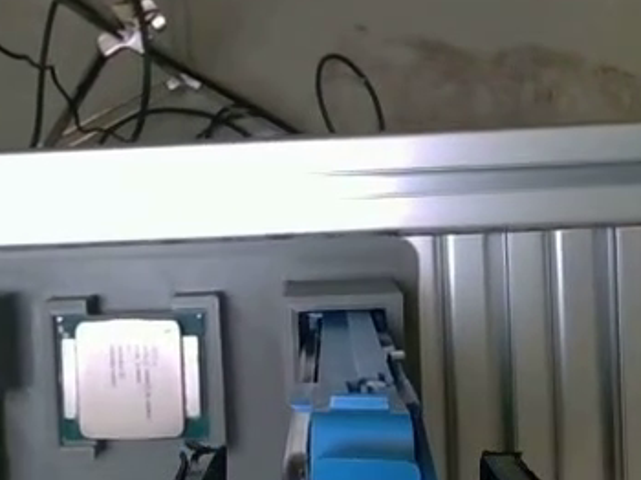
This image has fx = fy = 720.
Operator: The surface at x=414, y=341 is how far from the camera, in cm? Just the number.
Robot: 27.1
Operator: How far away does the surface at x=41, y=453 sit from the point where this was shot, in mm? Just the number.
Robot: 268
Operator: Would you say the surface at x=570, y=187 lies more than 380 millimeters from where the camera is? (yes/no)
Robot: no
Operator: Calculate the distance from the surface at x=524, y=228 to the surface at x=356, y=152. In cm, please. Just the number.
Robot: 6.8
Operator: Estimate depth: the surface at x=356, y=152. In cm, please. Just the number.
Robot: 26.7
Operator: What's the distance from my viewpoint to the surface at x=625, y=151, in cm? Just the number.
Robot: 26.7
